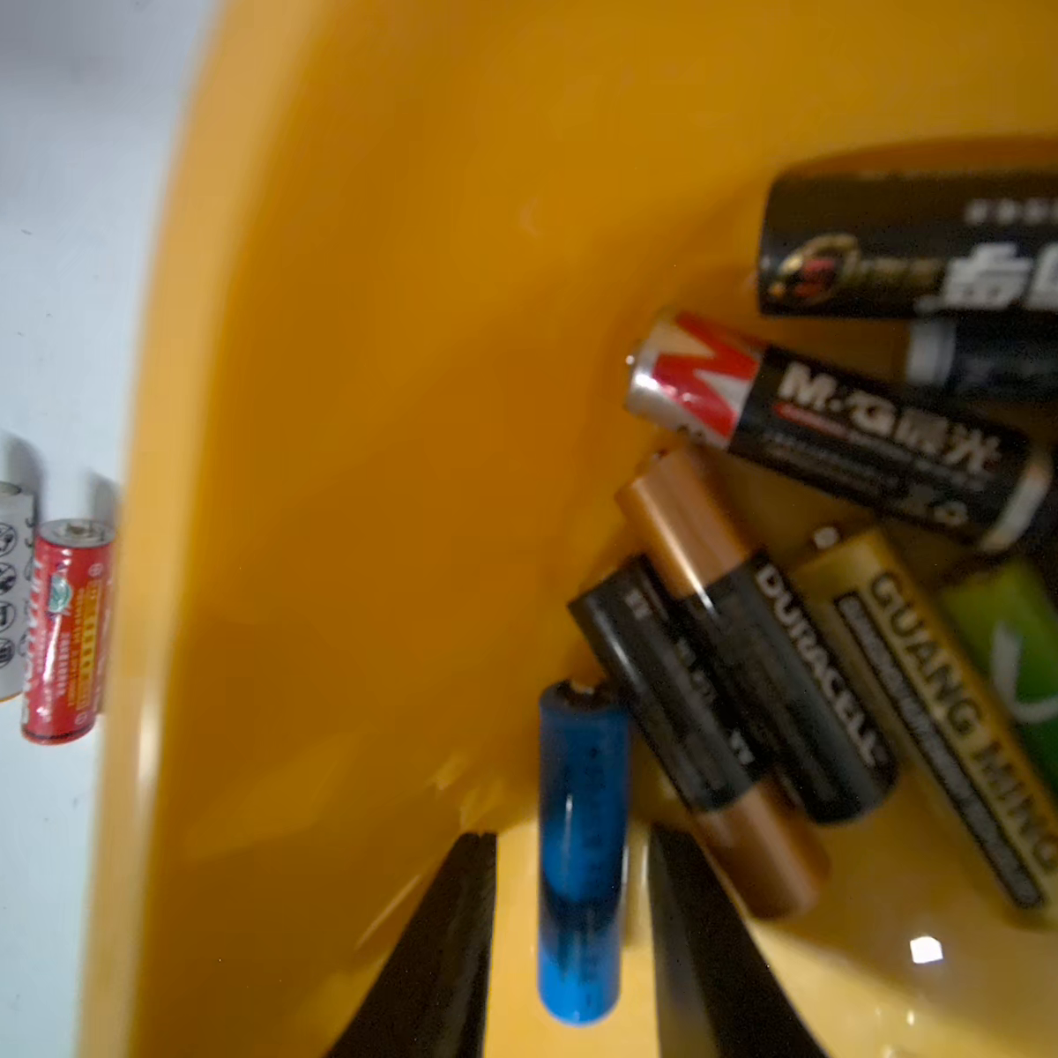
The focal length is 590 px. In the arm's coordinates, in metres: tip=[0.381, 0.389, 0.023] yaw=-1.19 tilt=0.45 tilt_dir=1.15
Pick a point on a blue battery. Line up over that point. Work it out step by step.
Blue battery: at (578, 880)
Where the gripper would land: (566, 864)
Offset right in the image ≈ 0.004 m
Offset up in the image ≈ 0.003 m
Image right, in the arm's axes = (cos(yaw), sin(yaw)) = (cos(-1.19), sin(-1.19)) = (0.372, -0.928)
Image up, in the arm's axes = (-sin(yaw), cos(yaw)) = (0.928, 0.372)
Move = offset right × image right + offset up × image up = 0.004 × (0.372, -0.928) + 0.003 × (0.928, 0.372) = (0.004, -0.003) m
Goal = tip + move = (0.381, 0.389) + (0.004, -0.003) = (0.385, 0.386) m
Distance to move = √(0.004² + (-0.003)²) = 0.005 m
Lined up already (within 0.02 m)? 0.005 < 0.02, so yes
